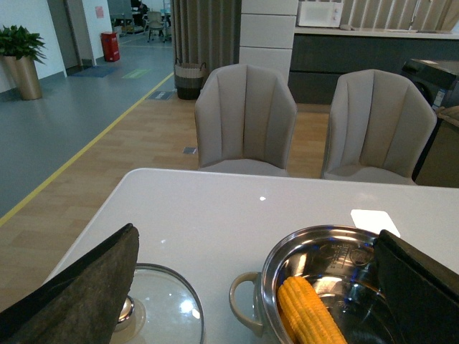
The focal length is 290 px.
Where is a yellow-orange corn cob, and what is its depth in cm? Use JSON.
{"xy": [313, 325], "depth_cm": 31.3}
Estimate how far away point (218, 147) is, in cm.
150.9
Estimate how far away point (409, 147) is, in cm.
134.6
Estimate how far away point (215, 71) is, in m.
1.38
